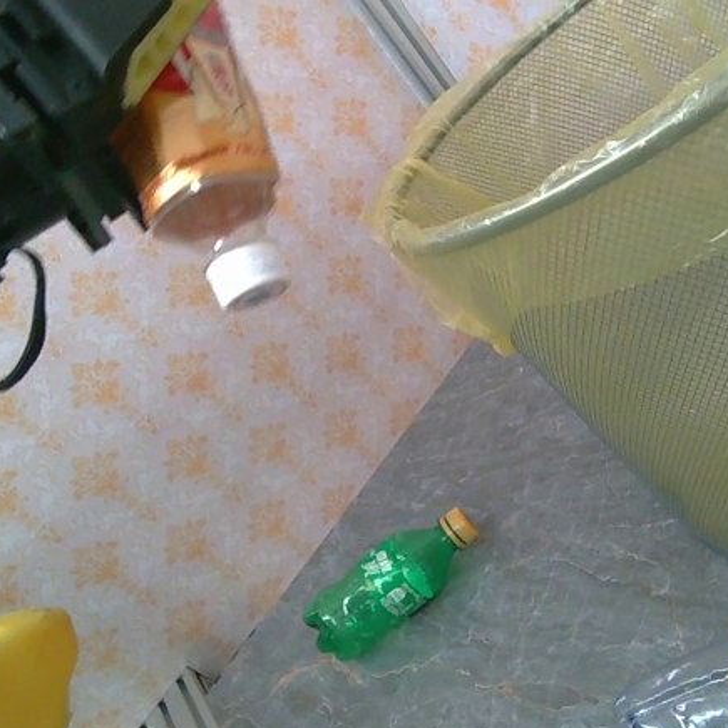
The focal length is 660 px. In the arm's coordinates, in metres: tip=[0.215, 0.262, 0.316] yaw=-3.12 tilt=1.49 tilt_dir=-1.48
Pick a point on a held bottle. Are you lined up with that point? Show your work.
Held bottle: pixel (208, 159)
Spot straight below the gripper: below the picture
Error right in the picture ≈ -0.040 m
Error up in the picture ≈ 0.192 m
Picture right, in the arm's axes = (cos(yaw), sin(yaw)) = (cos(-3.12), sin(-3.12)) = (-1.000, -0.022)
Picture up, in the arm's axes = (-sin(yaw), cos(yaw)) = (0.022, -1.000)
Move = error right * picture right + error up * picture up = -0.040 * (-1.000, -0.022) + 0.192 * (0.022, -1.000) = (0.044, -0.191) m
Goal = tip + move = (0.215, 0.262) + (0.044, -0.191) = (0.259, 0.071) m
Length of the move = sqrt(0.044^2 + (-0.191)^2) = 0.196 m
Lined up (within 0.02 m)? 0.196 >= 0.02, so no
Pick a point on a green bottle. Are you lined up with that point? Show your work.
Green bottle: pixel (385, 589)
Spot straight below the gripper: below the picture
Error right in the picture ≈ -0.220 m
Error up in the picture ≈ 0.302 m
Picture right, in the arm's axes = (cos(yaw), sin(yaw)) = (cos(-3.12), sin(-3.12)) = (-1.000, -0.022)
Picture up, in the arm's axes = (-sin(yaw), cos(yaw)) = (0.022, -1.000)
Move = error right * picture right + error up * picture up = -0.220 * (-1.000, -0.022) + 0.302 * (0.022, -1.000) = (0.227, -0.297) m
Goal = tip + move = (0.215, 0.262) + (0.227, -0.297) = (0.442, -0.035) m
Length of the move = sqrt(0.227^2 + (-0.297)^2) = 0.374 m
Lined up (within 0.02 m)? 0.374 >= 0.02, so no
